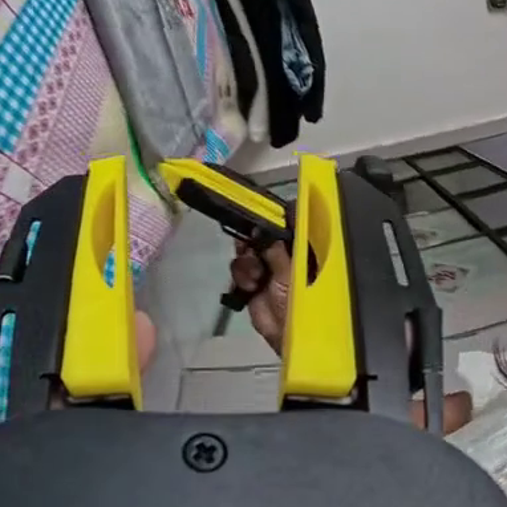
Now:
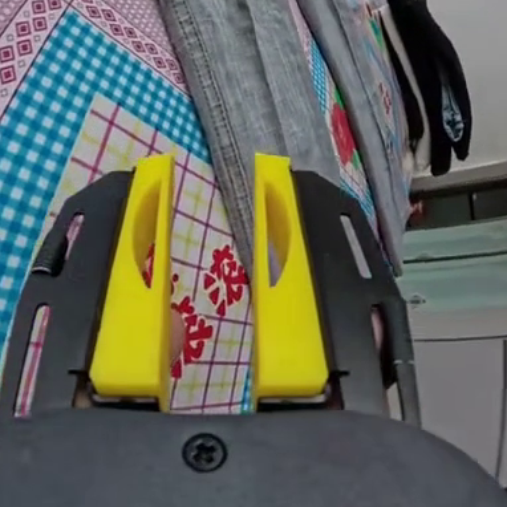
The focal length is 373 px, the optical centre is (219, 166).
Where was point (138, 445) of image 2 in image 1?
on the gripper
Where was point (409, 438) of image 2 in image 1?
on the gripper
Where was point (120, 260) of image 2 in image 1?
moved
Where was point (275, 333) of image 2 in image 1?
moved
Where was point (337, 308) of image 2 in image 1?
on the gripper
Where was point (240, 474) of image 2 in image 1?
on the gripper
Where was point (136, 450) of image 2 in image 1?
on the gripper
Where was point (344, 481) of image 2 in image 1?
on the gripper
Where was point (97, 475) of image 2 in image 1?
on the gripper
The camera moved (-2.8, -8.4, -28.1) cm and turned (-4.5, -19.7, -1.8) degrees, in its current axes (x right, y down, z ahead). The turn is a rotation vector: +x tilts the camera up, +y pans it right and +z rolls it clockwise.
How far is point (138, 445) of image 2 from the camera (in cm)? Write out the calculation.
Same point in image 1: it moves with the camera, so can't triangulate
Depth ≈ 4.7 cm
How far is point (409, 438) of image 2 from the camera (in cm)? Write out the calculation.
Same point in image 1: it moves with the camera, so can't triangulate
Depth ≈ 4.6 cm
